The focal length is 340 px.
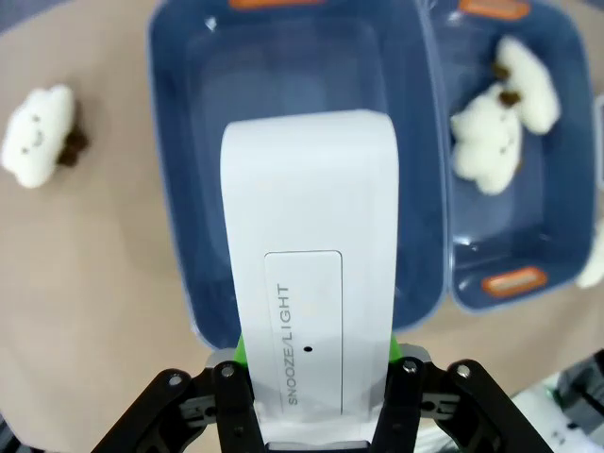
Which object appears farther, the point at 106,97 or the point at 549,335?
the point at 549,335

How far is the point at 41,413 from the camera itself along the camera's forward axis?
0.341 metres

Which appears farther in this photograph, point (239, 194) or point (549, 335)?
point (549, 335)

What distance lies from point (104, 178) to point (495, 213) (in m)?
0.416

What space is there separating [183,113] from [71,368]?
33.1 cm

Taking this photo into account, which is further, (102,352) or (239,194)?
(102,352)

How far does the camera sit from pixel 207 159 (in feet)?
0.976

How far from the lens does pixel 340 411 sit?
0.105 meters

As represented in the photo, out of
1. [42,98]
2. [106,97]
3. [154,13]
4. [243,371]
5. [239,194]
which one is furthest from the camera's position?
[106,97]

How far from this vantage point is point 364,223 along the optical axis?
82mm

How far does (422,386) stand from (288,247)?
0.192ft

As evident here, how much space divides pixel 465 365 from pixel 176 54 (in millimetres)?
293

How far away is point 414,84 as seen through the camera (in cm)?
24.3

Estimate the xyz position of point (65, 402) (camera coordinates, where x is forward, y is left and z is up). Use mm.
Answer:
(341, 316, -229)

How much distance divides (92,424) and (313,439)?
0.420m

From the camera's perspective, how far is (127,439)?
0.071m

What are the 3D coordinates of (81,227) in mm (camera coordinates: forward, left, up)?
(303, 226, 4)

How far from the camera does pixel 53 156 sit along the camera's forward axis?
0.261 metres

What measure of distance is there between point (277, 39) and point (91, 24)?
0.200 m

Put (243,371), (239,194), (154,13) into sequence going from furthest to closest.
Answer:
(154,13) > (243,371) > (239,194)

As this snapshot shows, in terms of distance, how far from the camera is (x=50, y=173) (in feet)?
0.895

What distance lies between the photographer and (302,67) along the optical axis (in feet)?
0.946

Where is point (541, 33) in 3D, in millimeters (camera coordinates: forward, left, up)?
(256, -256, 212)
